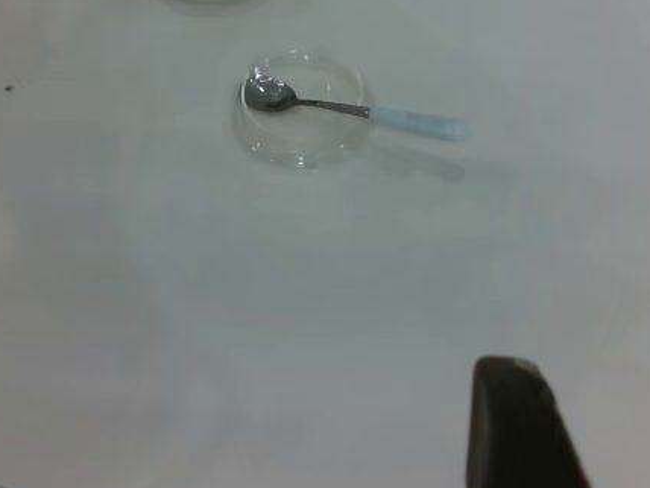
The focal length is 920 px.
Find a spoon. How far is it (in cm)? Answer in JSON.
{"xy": [266, 93], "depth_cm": 56.9}
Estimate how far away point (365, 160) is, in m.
0.548
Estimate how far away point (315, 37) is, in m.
0.599
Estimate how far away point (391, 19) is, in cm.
60.4
